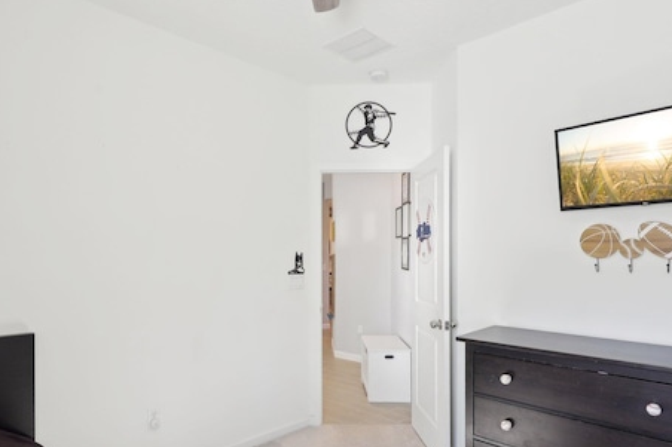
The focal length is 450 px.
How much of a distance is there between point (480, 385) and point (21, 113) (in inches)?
109

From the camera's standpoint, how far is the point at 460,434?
3.07 metres

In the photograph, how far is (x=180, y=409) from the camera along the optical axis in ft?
9.00

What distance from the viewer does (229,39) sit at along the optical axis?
9.74ft

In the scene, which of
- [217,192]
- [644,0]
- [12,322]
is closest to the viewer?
[12,322]

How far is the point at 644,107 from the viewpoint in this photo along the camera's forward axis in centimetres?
249

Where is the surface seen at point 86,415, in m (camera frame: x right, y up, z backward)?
(-1.37, -1.05, -2.30)

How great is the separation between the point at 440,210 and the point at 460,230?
0.63ft

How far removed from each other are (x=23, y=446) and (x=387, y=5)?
2.81 meters

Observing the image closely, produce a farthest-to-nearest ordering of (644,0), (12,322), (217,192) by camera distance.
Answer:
(217,192) → (644,0) → (12,322)

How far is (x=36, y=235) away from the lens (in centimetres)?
220

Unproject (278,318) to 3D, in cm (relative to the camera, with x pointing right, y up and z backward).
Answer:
(-46, -75, -345)

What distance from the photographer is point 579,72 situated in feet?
8.88

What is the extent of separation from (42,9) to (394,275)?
14.2 ft

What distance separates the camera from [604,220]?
256 centimetres

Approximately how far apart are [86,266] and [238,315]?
3.67 ft

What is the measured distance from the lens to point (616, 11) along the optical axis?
2.58 m

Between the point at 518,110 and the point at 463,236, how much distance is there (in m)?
0.85

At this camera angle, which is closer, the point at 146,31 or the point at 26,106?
the point at 26,106

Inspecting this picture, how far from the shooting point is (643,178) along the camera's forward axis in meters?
2.42

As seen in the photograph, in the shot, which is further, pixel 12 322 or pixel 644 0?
pixel 644 0

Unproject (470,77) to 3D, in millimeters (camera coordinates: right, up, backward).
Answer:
(871, 952, -3134)

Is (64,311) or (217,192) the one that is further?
(217,192)
